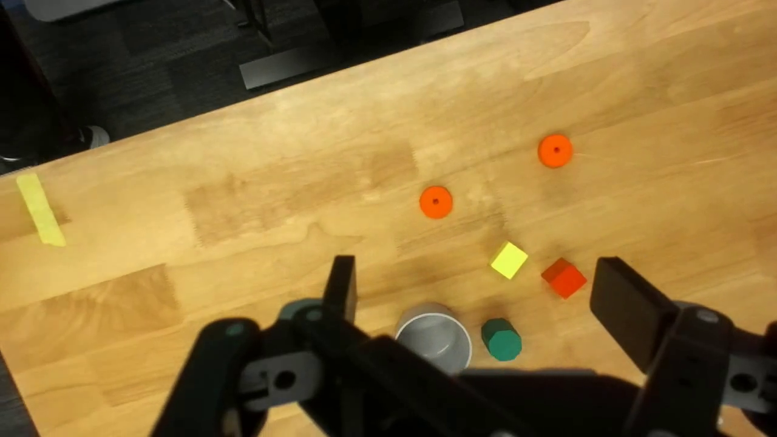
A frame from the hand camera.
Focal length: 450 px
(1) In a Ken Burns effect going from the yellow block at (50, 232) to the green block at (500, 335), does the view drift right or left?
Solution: right
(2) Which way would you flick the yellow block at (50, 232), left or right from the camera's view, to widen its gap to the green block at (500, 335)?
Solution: left
